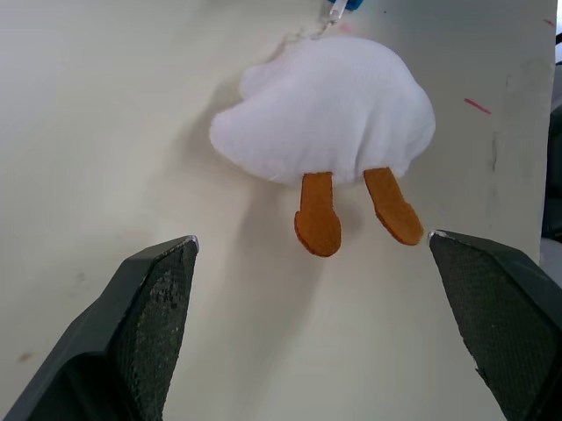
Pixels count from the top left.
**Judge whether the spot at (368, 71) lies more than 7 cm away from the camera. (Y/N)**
Y

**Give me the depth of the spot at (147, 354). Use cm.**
6.6

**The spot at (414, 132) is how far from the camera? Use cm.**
13.3

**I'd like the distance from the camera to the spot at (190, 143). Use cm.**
15.2

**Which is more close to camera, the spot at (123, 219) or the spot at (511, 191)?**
spot at (123, 219)

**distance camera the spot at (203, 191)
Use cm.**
14.4

